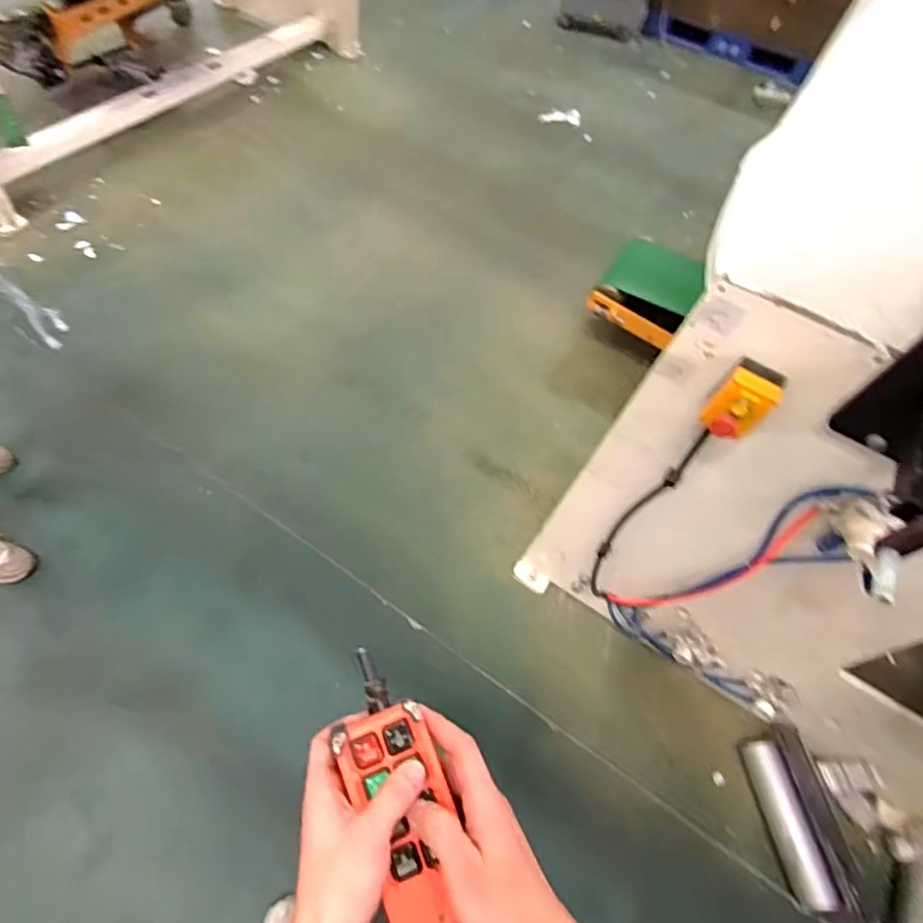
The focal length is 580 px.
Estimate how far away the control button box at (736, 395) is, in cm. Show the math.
Opposite edges: (770, 369), (712, 437)
True span ≈ 14.5 cm
Span in the image = √((770 - 712)² + (437 - 369)²) = 89 px
Depth = focal length · true span / span in the image = 580 · 14.5 / 89 = 94.5 cm
